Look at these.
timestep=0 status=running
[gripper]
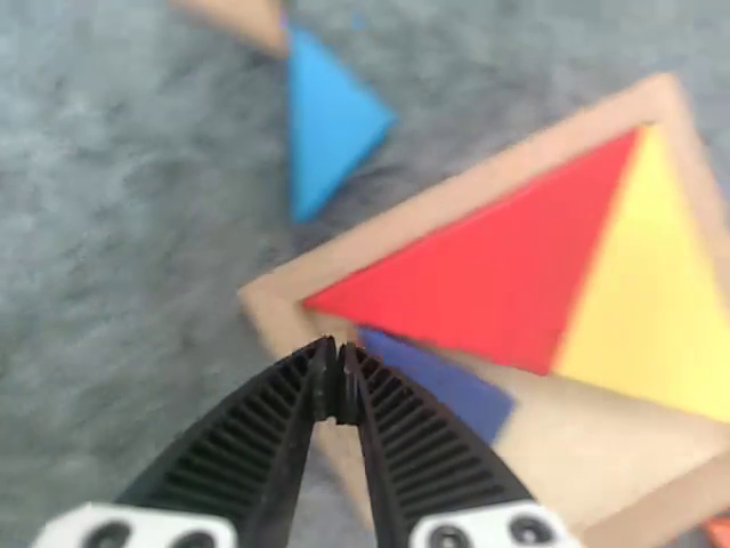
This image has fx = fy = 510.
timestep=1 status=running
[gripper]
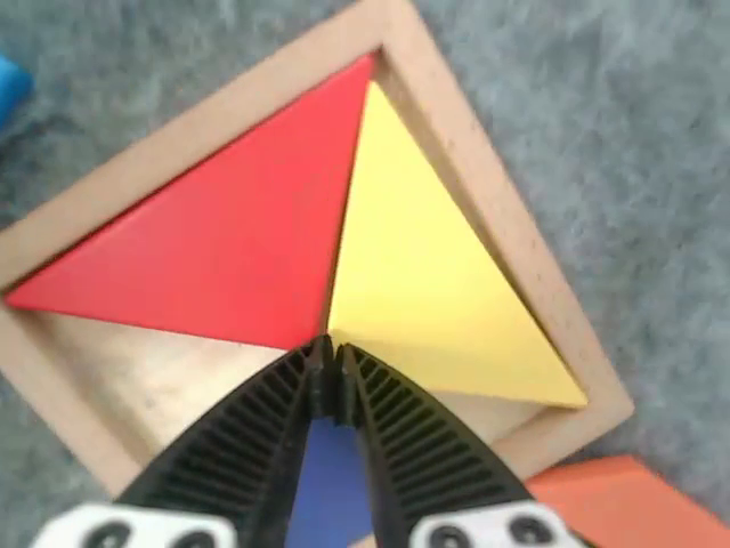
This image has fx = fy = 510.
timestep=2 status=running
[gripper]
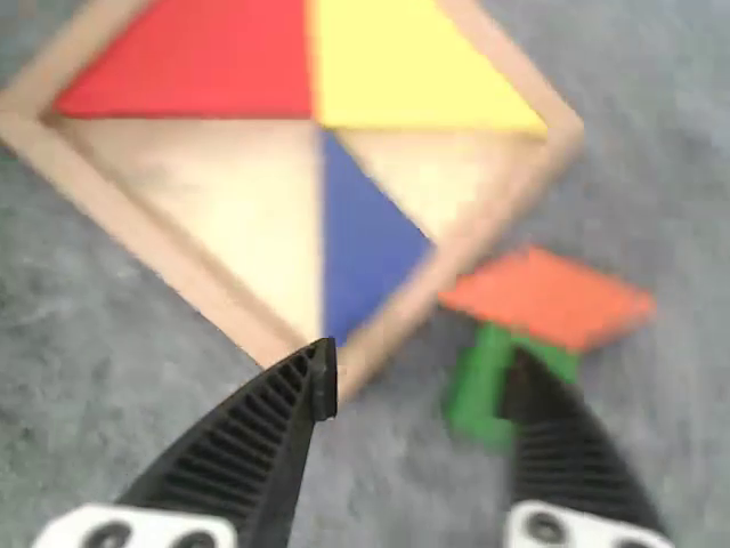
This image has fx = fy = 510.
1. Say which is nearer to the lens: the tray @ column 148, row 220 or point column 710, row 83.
Should be the tray @ column 148, row 220.
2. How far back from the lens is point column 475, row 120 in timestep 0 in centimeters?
I'd say 14 centimetres.
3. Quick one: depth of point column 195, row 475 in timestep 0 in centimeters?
Looks like 8 centimetres.
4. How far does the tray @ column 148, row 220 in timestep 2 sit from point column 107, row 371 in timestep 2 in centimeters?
approx 5 centimetres
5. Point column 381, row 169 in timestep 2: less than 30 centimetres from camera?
Yes
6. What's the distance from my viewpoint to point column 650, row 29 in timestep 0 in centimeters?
Depth: 14 centimetres.
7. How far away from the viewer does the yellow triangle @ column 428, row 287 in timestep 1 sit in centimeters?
Its depth is about 13 centimetres.
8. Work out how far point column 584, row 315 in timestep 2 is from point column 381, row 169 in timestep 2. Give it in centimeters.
That's roughly 8 centimetres.
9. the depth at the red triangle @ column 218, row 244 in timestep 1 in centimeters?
Around 12 centimetres.
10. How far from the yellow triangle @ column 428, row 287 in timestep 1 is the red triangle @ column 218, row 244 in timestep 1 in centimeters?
Straight line: 5 centimetres.
